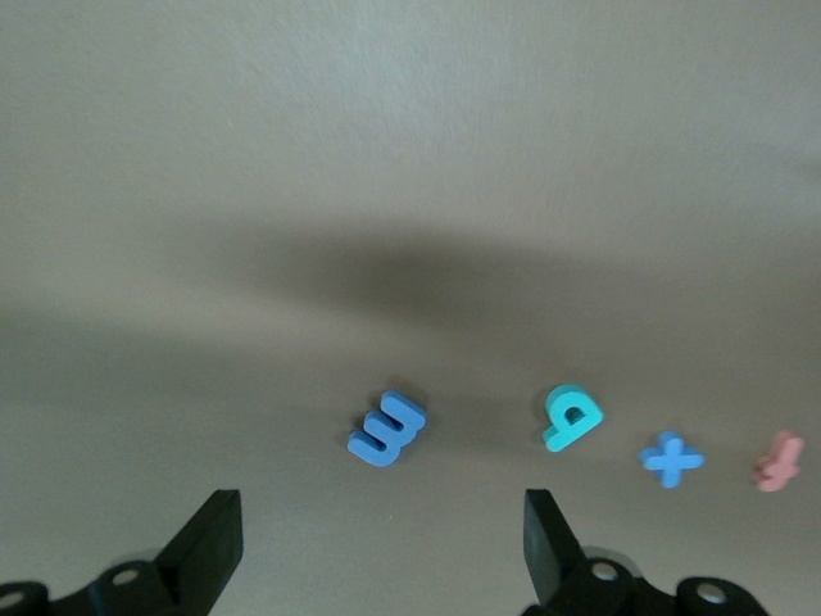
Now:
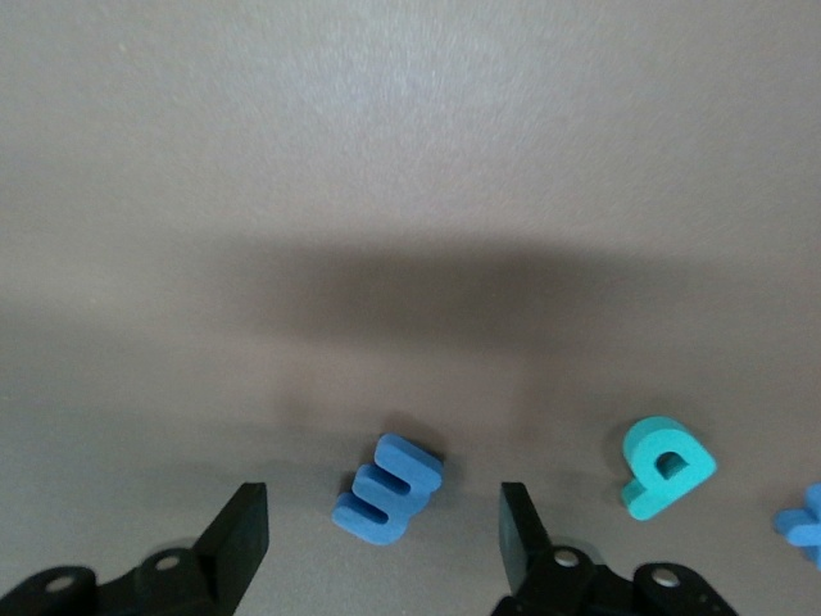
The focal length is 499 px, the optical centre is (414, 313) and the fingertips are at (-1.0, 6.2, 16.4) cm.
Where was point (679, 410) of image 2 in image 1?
[582, 380]
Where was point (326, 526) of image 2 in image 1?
[342, 454]
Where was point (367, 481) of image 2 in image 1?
[374, 422]
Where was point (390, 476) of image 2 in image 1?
[391, 418]
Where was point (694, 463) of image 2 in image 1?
[590, 415]
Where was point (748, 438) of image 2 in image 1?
[624, 399]
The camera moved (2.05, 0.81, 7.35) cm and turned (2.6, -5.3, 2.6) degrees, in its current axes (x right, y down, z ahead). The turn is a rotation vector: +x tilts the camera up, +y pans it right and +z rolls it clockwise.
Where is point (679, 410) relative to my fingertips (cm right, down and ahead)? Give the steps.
Match in image 1: (582, 380)
Lens distortion: small
Corrected for the turn = (582, 380) rotated by (-2.6, 5.3, -2.6) degrees = (640, 397)
Shift in x = 640 - 679 = -39 px
Pixels from centre = 640 - 414 = 226 px
Depth = (focal length · move right - pixels from centre · move ahead) / shift = (499 · 2.05 - 226 · 7.35) / (-39) = (1022.95 - 1661.1) / (-39) = -638.15 / (-39) = 16.4 cm
Right of the camera = (x - centre x) · depth / focal length = (679 - 414) · 16.4 / 499 = 8.7 cm
Down from the camera = (y - centre y) · depth / focal length = (410 - 313) · 16.4 / 499 = 3.2 cm
From the fingertips = (right, down, depth) - fingertips = (8.7, 3.2, 16.4) - (-1.0, 6.2, 16.4) = (9.7, -3.0, 0.0) cm
Between the fingers? no
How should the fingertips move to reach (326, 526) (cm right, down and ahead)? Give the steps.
Match in image 1: (342, 454)
Lens distortion: small
Corrected for the turn = (342, 454) rotated by (-2.6, 5.3, -2.6) degrees = (395, 480)
Shift in x = 395 - 326 = 69 px
Pixels from centre = 395 - 414 = -19 px
Depth = (focal length · move right - pixels from centre · move ahead) / shift = (499 · 2.05 - (-19) · 7.35) / 69 = (1022.95 - (-139.65)) / 69 = 1162.6 / 69 = 16.8 cm
Right of the camera = (x - centre x) · depth / focal length = (326 - 414) · 16.8 / 499 = -3.0 cm
Down from the camera = (y - centre y) · depth / focal length = (526 - 313) · 16.8 / 499 = 7.2 cm
From the fingertips = (right, down, depth) - fingertips = (-3.0, 7.2, 16.8) - (-1.0, 6.2, 16.4) = (-2.0, 1.0, 0.4) cm
Between the fingers? yes
